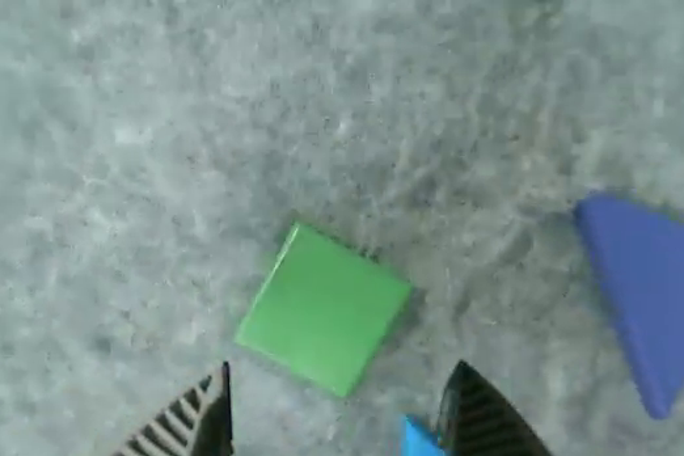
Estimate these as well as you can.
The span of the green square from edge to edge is 3 centimeters.
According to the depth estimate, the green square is 14 centimeters from the camera.
